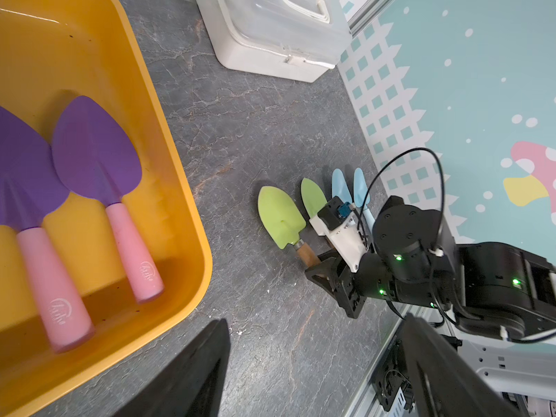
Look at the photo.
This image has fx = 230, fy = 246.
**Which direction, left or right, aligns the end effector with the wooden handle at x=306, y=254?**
Left

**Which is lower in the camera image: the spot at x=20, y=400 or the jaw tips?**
The spot at x=20, y=400

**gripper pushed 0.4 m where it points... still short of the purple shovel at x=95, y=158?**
No

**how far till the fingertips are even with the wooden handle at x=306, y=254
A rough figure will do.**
Roughly 26 cm

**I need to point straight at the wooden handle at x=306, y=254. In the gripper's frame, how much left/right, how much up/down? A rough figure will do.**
1 cm left / 17 cm down

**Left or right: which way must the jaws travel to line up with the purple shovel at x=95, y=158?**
Left

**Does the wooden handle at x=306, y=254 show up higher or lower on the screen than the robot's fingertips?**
Higher

